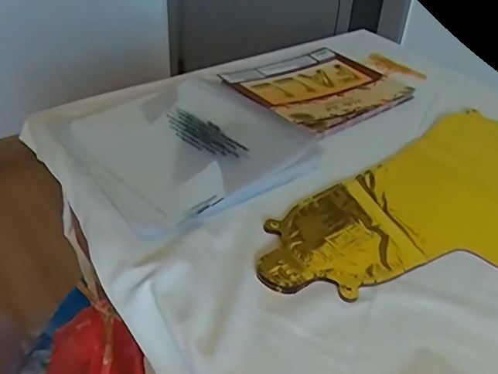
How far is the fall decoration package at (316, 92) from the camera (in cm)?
67.0
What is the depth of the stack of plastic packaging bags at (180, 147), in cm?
54.3
